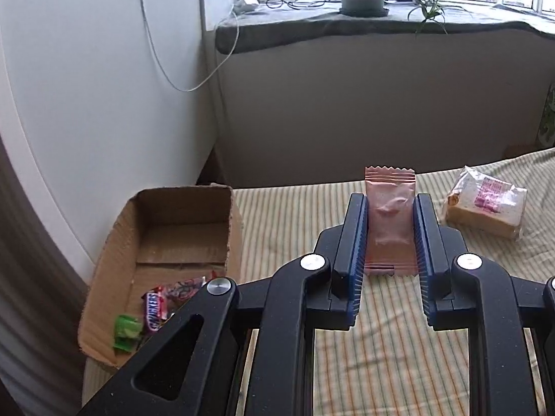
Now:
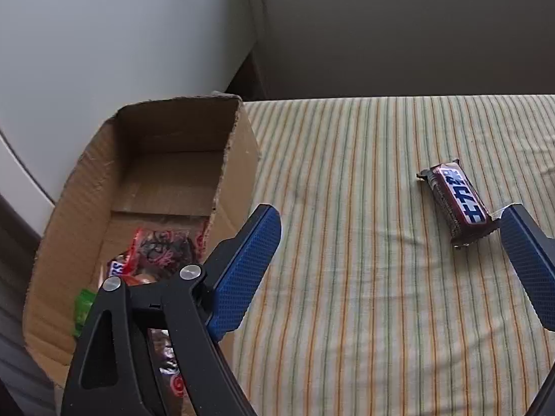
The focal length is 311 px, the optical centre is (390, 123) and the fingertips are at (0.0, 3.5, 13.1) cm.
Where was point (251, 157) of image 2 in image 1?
[239, 225]
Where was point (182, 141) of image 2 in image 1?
[186, 216]
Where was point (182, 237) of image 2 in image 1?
[200, 277]
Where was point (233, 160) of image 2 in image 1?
[233, 225]
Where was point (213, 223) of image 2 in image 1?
[228, 266]
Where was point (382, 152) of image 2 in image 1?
[322, 219]
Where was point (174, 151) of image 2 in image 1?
[179, 223]
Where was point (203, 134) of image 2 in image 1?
[202, 211]
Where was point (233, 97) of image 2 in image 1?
[225, 187]
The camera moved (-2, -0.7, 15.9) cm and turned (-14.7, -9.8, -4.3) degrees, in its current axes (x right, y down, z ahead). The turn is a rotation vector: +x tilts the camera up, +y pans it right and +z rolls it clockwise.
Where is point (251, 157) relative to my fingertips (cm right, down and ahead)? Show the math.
In image 1: (239, 225)
Lens distortion: too large to triangulate
Depth by eye ~ 23.7 cm
Right of the camera ~ -11.5 cm
Down from the camera ~ 2.8 cm
From the fingertips = (right, down, depth) - fingertips = (-11.5, 2.8, 23.7) - (0.0, 3.5, 13.1) = (-11.5, -0.7, 10.6) cm
Would closing now pinch that exact spot? no
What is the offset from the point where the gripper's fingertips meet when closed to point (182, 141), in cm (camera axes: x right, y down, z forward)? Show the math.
In image 1: (186, 216)
Lens distortion: too large to triangulate
Depth by eye ~ 25.1 cm
Right of the camera ~ -20.1 cm
Down from the camera ~ 1.7 cm
From the fingertips = (right, down, depth) - fingertips = (-20.1, 1.7, 25.1) - (0.0, 3.5, 13.1) = (-20.1, -1.8, 12.0) cm
Would closing now pinch that exact spot? no
